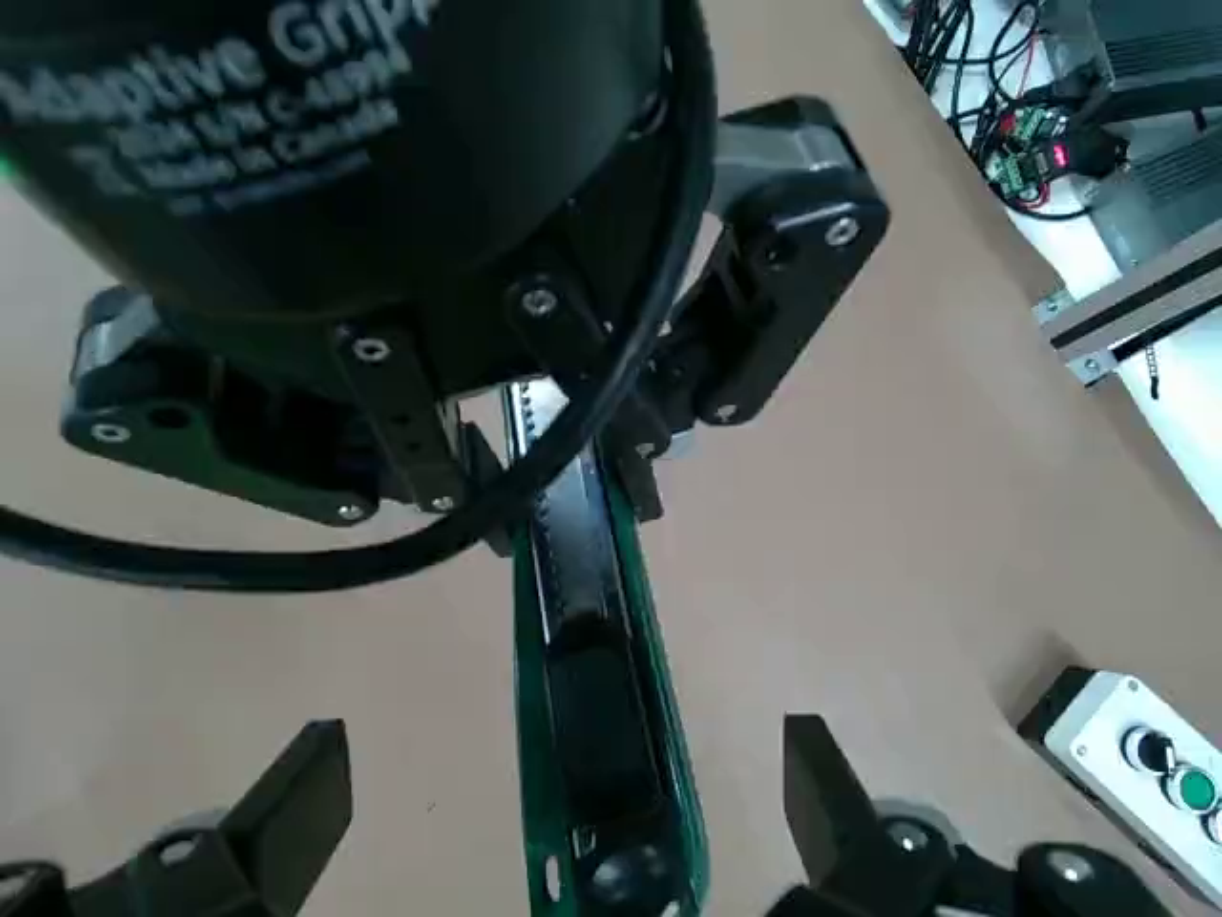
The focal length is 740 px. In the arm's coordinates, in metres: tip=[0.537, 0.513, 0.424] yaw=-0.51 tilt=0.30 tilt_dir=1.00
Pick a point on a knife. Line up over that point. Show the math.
Knife: pixel (594, 726)
Where the gripper would land: (572, 720)
Gap right in the image ≈ 0.005 m
Gap up in the image ≈ 0.002 m
Image right, in the arm's axes = (cos(yaw), sin(yaw)) = (cos(-0.51), sin(-0.51)) = (0.873, -0.488)
Image up, in the arm's axes = (-sin(yaw), cos(yaw)) = (0.488, 0.873)
Move = gap right * image right + gap up * image up = 0.005 * (0.873, -0.488) + 0.002 * (0.488, 0.873) = (0.005, -0.001) m
Goal = tip + move = (0.537, 0.513) + (0.005, -0.001) = (0.542, 0.512) m
Length of the move = sqrt(0.005^2 + (-0.001)^2) = 0.005 m
Lined up before moving (within 0.02 m)? 0.005 < 0.02, so yes
